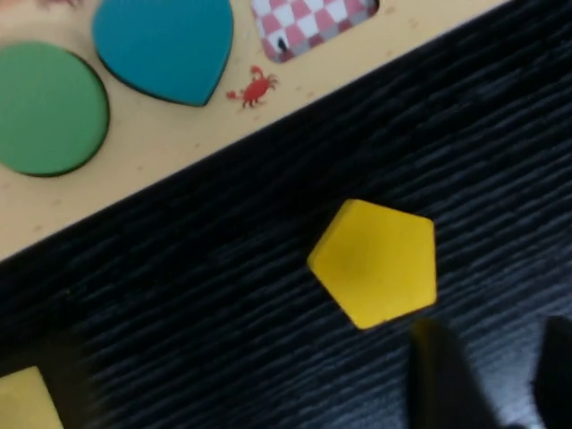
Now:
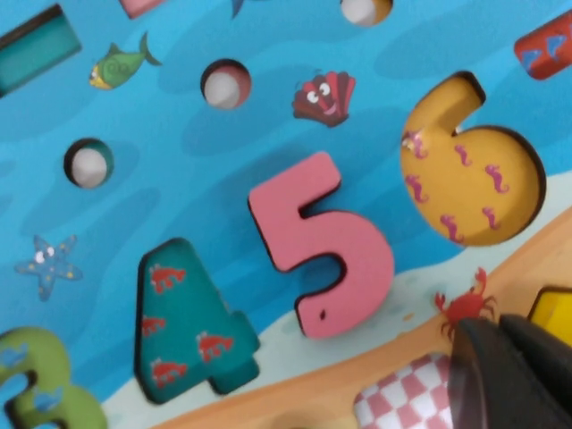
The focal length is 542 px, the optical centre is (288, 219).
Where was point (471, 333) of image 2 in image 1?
on the gripper
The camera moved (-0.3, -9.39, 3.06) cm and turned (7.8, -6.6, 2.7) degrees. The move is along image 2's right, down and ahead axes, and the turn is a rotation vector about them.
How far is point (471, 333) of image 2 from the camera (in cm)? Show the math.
Same point in image 1: it moves with the camera, so can't triangulate
Depth ≈ 10.6 cm
